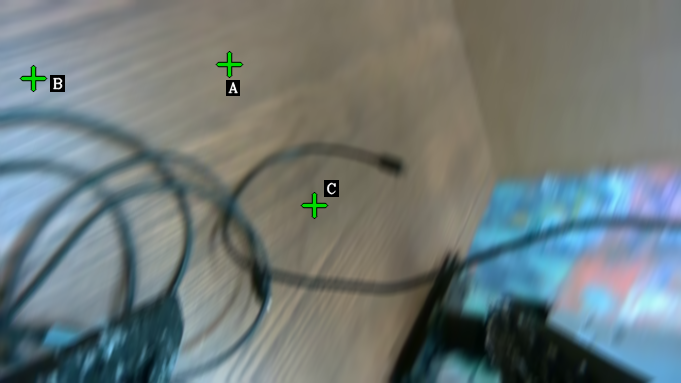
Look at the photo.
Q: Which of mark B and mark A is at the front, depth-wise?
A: Mark B
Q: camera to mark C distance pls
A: 36.6 cm
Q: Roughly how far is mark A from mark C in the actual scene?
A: 15.8 cm
